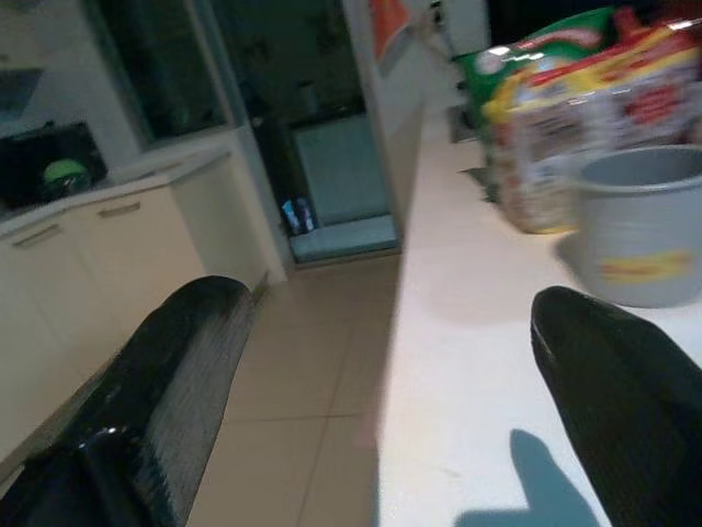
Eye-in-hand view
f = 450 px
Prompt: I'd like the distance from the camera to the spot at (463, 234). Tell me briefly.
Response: About 44.3 centimeters from the camera.

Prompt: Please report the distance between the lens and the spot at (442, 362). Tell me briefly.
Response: Close to 27.6 centimeters.

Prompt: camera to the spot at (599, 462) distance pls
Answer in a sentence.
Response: I'd estimate 7.4 centimeters.

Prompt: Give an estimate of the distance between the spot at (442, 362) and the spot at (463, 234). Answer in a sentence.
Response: It comes to 19.7 centimeters.

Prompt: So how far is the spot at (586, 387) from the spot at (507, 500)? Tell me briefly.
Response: Just about 13.5 centimeters.

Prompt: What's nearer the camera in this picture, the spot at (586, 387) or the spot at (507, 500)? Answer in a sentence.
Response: That would be the spot at (586, 387).

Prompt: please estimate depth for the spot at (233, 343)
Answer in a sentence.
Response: I'd estimate 9.0 centimeters.

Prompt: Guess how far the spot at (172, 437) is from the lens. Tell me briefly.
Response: 6.4 centimeters.

